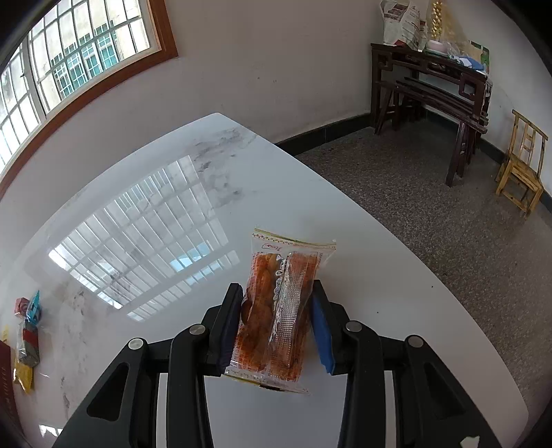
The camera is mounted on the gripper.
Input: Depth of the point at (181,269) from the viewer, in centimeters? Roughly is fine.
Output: 15
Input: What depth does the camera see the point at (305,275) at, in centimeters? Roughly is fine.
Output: 11
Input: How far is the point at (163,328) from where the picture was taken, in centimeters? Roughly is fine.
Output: 12
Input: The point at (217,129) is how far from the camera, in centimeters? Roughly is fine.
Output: 34
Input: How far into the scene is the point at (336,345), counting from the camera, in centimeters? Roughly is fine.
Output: 7
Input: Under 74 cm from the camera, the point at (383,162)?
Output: No.
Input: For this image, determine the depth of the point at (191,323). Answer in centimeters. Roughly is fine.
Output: 12
